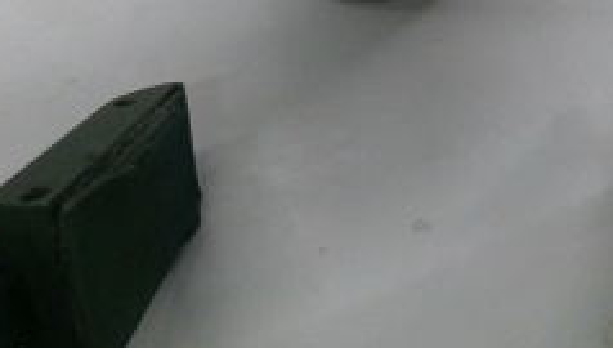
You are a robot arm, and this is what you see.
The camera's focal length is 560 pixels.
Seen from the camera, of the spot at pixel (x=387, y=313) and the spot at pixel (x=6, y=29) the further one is the spot at pixel (x=6, y=29).
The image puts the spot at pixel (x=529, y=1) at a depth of 11 cm.
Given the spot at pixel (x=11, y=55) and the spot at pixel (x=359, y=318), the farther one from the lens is the spot at pixel (x=11, y=55).
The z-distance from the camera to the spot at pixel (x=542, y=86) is 11 cm.
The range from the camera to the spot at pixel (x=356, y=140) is 11 cm.
